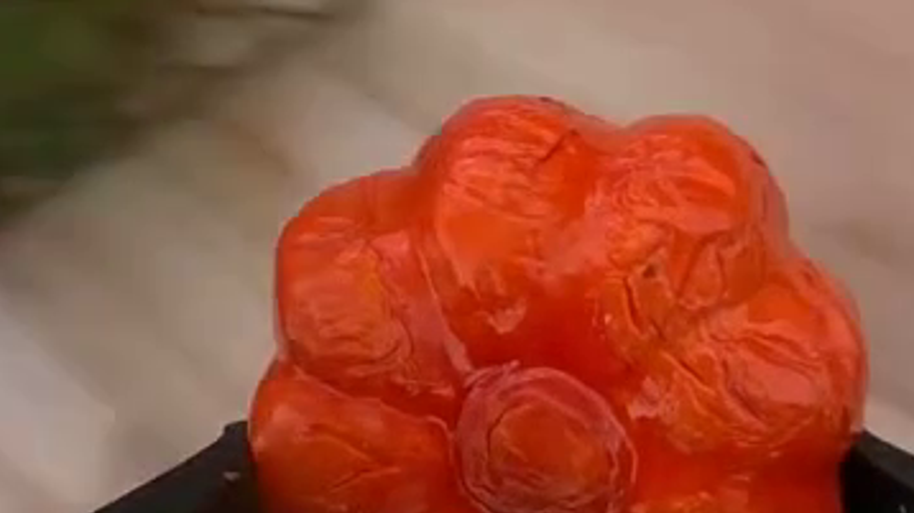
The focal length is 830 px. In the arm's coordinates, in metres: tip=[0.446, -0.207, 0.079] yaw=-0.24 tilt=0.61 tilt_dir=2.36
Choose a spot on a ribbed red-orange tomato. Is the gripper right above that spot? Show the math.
Ribbed red-orange tomato: at (552, 404)
Where the gripper would land: (557, 455)
Gap right in the image ≈ 0.009 m
Gap up in the image ≈ 0.010 m
Image right, in the arm's axes = (cos(yaw), sin(yaw)) = (cos(-0.24), sin(-0.24)) = (0.971, -0.238)
Image up, in the arm's axes = (-sin(yaw), cos(yaw)) = (0.238, 0.971)
Move = gap right × image right + gap up × image up = 0.009 × (0.971, -0.238) + 0.010 × (0.238, 0.971) = (0.011, 0.008) m
New position = tip + move = (0.446, -0.207) + (0.011, 0.008) = (0.457, -0.199) m
Distance to move = √(0.011² + 0.008²) = 0.014 m
Lined up (within 0.02 m)? 0.014 < 0.02, so yes
